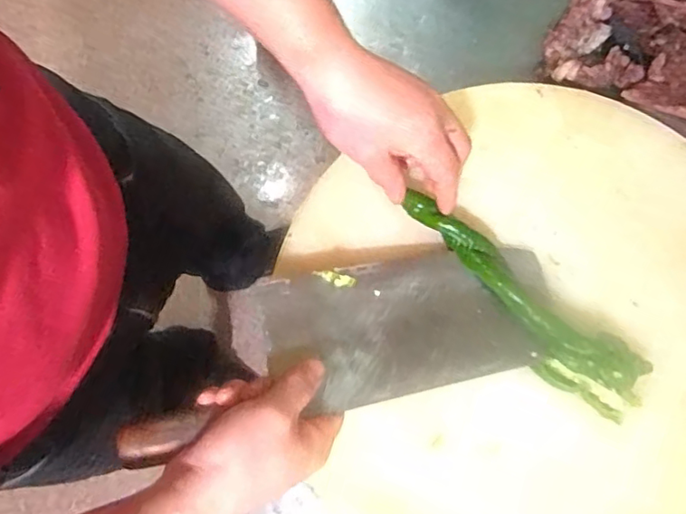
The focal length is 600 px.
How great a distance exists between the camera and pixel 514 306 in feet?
1.54

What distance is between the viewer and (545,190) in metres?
0.51

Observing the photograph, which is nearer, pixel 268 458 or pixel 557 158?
pixel 268 458

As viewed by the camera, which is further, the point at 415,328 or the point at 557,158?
the point at 557,158

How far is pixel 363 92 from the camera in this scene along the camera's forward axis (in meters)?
0.41

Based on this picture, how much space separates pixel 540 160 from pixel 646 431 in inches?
9.21

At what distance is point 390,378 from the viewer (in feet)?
1.45

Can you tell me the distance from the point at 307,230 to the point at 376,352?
0.12 meters

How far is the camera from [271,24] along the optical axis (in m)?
0.38

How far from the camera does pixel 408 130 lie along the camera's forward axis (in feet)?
1.38

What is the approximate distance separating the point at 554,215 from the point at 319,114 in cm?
22.4

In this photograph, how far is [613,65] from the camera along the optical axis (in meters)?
0.53

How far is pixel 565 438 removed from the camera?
48.0 cm

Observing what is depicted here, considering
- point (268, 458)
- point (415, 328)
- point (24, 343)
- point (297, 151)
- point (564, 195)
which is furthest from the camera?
point (297, 151)

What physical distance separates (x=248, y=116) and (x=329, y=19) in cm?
107.2

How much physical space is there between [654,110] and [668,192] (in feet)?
0.24

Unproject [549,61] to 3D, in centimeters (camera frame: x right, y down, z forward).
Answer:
(19.0, -18.0, 55.2)

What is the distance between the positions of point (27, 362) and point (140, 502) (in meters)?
0.10

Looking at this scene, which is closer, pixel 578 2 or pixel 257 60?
pixel 578 2

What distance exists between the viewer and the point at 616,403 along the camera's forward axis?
46.0cm

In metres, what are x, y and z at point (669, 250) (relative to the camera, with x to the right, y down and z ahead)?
(0.271, -0.006, 0.498)

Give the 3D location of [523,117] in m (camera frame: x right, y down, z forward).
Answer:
(0.155, -0.120, 0.515)

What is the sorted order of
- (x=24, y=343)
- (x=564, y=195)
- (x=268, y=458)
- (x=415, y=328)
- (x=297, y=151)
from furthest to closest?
(x=297, y=151) → (x=564, y=195) → (x=415, y=328) → (x=268, y=458) → (x=24, y=343)
